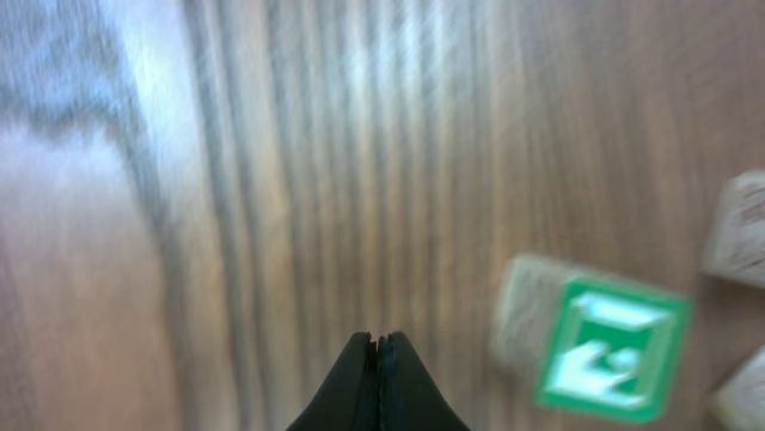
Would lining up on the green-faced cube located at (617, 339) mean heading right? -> yep
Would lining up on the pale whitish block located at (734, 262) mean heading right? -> yep
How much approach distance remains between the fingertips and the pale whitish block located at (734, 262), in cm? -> 2.3 cm.
